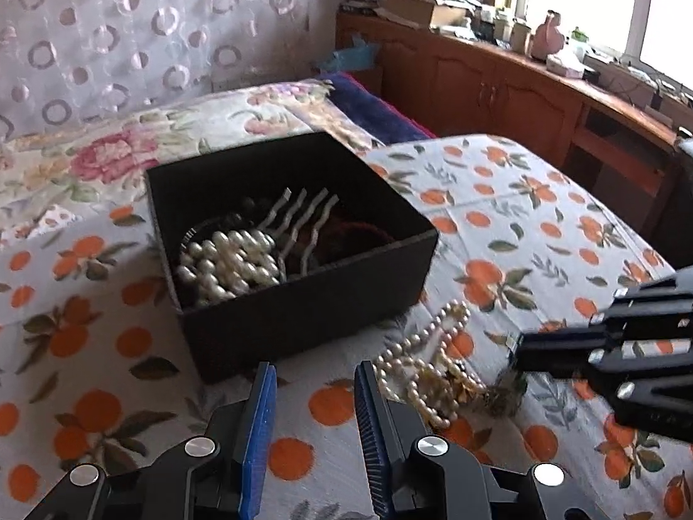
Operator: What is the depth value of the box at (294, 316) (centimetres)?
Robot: 17.0 cm
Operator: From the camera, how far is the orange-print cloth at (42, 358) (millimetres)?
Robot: 179 mm
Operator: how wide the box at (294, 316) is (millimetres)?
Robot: 134 mm
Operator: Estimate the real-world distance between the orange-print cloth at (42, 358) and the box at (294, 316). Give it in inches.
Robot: 6.0 in
